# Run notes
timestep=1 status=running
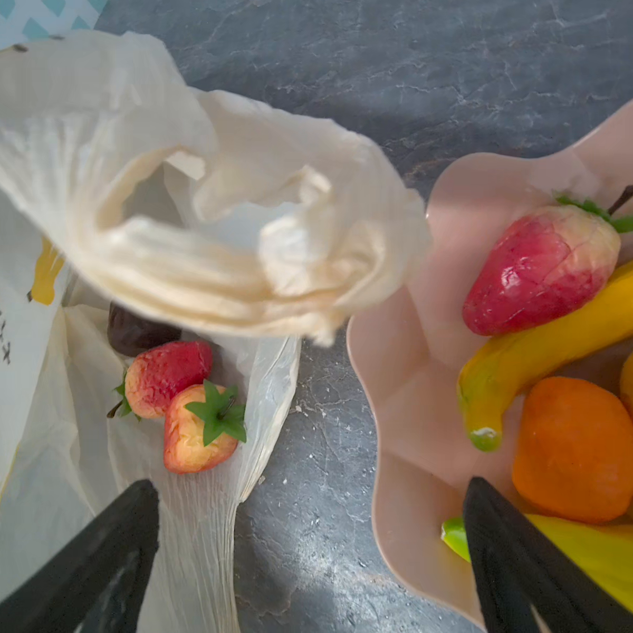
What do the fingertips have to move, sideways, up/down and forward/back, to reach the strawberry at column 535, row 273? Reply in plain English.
Looks like 10.5 cm right, 2.7 cm up and 9.4 cm forward.
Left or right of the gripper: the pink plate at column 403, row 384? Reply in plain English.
Right, that's it.
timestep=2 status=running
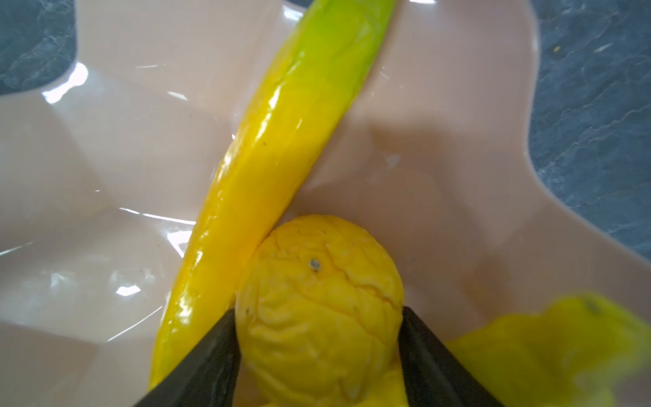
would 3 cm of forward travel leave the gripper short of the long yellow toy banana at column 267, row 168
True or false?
false
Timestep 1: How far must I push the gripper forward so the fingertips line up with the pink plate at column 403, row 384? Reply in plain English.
10.0 cm.
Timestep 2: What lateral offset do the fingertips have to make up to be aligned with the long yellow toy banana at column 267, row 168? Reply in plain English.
For the long yellow toy banana at column 267, row 168: 2.0 cm left.
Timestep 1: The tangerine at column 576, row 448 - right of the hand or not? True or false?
true
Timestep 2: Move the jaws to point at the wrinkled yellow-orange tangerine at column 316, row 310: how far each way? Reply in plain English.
Adjust 0.2 cm left and 2.5 cm up.
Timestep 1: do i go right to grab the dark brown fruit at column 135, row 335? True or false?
false
